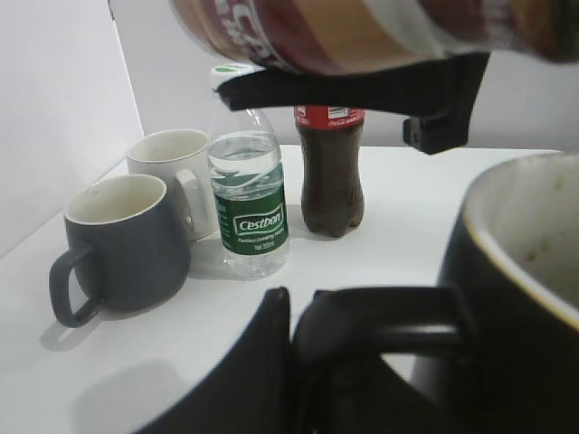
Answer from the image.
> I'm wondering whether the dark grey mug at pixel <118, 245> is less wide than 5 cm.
No
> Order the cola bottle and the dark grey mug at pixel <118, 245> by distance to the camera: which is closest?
The dark grey mug
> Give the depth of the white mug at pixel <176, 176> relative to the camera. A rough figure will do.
About 40 cm
